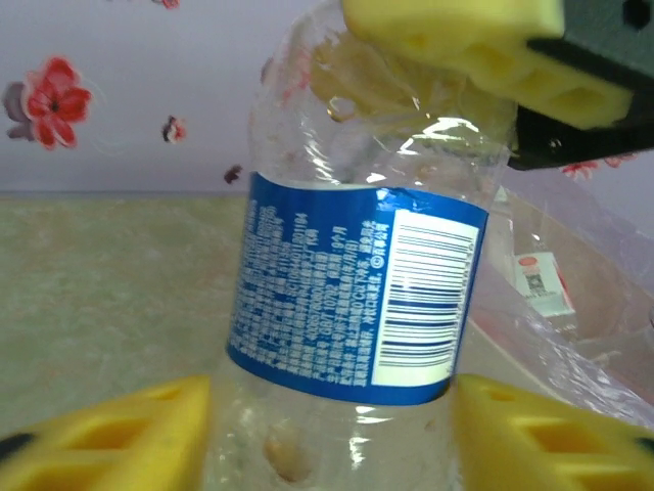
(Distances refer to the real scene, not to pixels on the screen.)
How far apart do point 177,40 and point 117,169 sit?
20.4 centimetres

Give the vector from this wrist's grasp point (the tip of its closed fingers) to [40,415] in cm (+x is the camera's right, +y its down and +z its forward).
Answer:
(-24.1, 11.3, 23.7)

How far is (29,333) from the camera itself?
1.237 feet

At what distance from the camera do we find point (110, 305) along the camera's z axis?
1.443ft

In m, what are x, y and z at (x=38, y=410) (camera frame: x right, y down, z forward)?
(-0.243, 0.139, 0.334)

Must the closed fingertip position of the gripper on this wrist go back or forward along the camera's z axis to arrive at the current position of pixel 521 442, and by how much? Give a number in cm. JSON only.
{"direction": "back", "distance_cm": 3.3}

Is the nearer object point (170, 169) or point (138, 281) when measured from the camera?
point (138, 281)

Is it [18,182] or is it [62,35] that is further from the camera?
[18,182]

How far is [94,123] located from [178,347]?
319 millimetres

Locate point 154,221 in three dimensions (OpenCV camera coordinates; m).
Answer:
(-0.247, -0.034, 0.575)

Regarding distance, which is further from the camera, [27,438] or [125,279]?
[125,279]

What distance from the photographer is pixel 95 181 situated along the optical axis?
57.8 cm

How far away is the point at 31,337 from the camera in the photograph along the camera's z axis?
377 mm

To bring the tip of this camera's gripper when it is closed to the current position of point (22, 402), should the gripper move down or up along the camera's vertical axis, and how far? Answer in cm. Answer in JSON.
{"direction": "down", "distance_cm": 10.2}

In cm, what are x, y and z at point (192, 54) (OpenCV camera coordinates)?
(-18.3, -25.9, 54.3)

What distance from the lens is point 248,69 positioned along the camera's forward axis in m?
0.607

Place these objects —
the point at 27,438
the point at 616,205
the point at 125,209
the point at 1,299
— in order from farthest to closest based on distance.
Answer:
1. the point at 616,205
2. the point at 125,209
3. the point at 1,299
4. the point at 27,438

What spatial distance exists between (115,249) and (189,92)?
245 millimetres

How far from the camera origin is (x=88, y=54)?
469mm

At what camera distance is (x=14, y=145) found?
48.6 cm

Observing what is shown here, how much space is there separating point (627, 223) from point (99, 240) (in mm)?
746

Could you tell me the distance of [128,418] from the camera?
0.071m

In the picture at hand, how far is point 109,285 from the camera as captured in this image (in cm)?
45.9

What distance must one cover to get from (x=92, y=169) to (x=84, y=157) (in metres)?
0.023

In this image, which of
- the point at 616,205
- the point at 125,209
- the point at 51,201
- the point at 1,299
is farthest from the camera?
the point at 616,205

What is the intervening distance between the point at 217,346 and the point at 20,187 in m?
0.341

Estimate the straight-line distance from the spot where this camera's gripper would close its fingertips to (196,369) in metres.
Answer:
0.376
